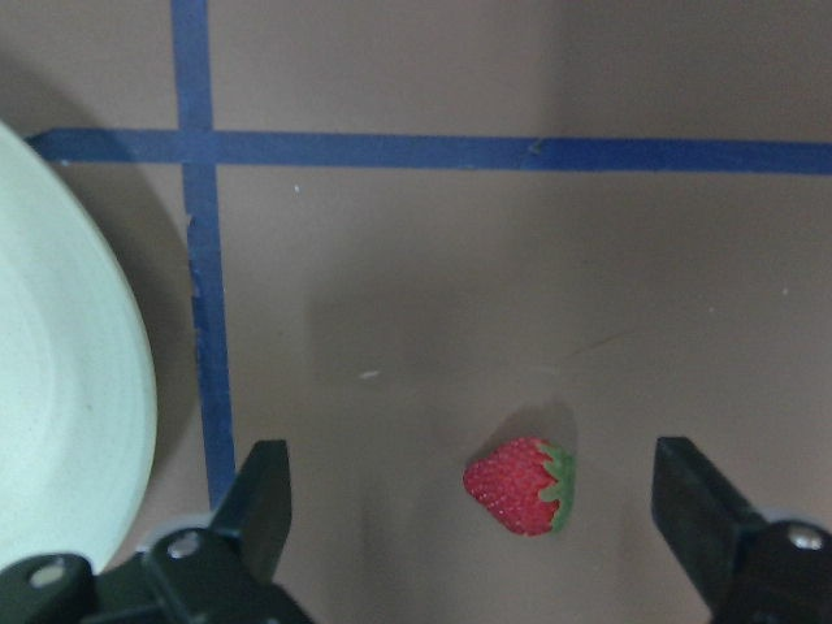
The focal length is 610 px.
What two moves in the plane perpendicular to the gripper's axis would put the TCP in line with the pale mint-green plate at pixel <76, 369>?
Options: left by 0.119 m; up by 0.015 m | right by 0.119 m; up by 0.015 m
left by 0.119 m; up by 0.015 m
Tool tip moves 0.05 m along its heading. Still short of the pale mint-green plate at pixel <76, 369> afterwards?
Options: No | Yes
No
